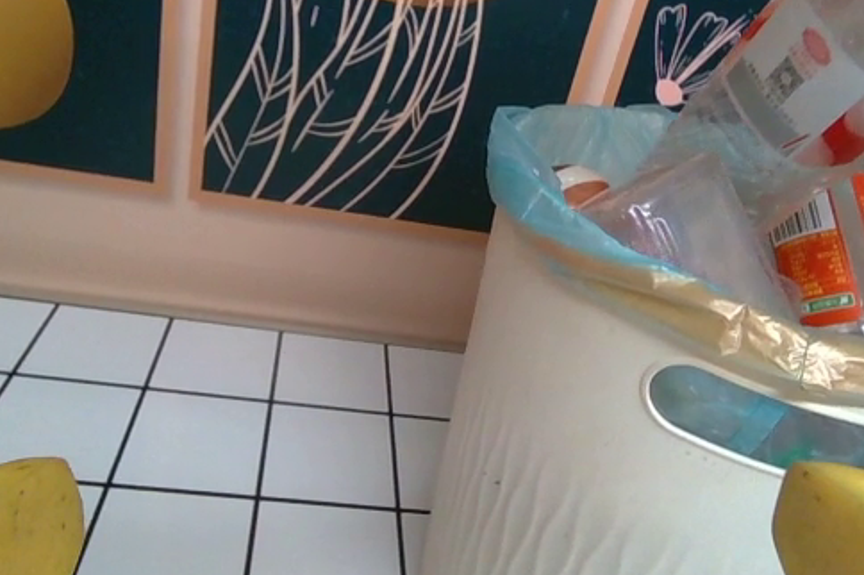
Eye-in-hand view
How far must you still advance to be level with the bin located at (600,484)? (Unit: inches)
5.5
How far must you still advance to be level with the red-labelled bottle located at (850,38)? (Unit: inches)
6.6
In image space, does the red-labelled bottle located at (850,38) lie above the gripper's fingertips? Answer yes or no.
Yes.
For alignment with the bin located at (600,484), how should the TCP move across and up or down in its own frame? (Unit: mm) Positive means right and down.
(71, 142)
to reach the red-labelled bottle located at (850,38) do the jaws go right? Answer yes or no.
Yes.
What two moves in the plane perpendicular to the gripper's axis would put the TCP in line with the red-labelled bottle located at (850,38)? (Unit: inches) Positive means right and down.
(5.5, -1.1)
